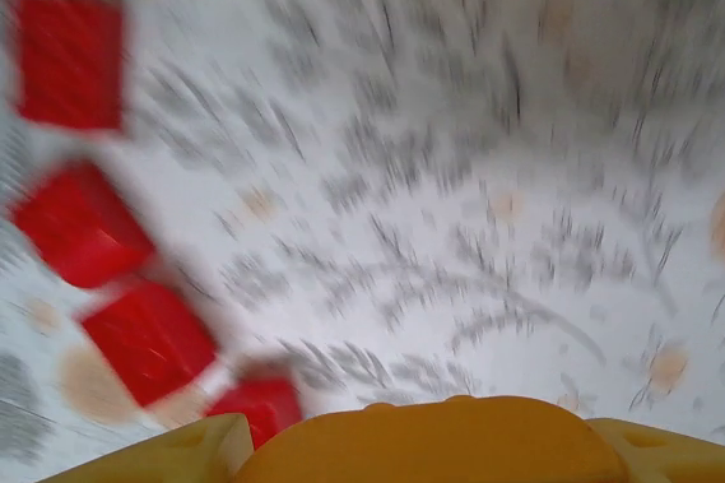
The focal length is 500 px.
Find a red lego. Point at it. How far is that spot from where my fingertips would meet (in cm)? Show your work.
Where the fingertips would meet: pixel (417, 440), depth ≈ 9.3 cm
Red lego: pixel (80, 226), depth ≈ 19.2 cm
Ahead = object depth − fingertip depth = 19.2 − 9.3 = 9.9 cm
Right of the fingertips ≈ -13.0 cm
Down from the fingertips ≈ -4.5 cm
Distance = √(ahead² + right² + down²) = √(9.9² + (-13.0)² + (-4.5)²) = 16.9 cm
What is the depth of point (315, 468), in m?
0.072
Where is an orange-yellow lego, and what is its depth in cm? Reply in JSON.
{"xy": [460, 477], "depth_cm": 6.8}
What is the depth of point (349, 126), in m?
0.189
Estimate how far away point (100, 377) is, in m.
0.231
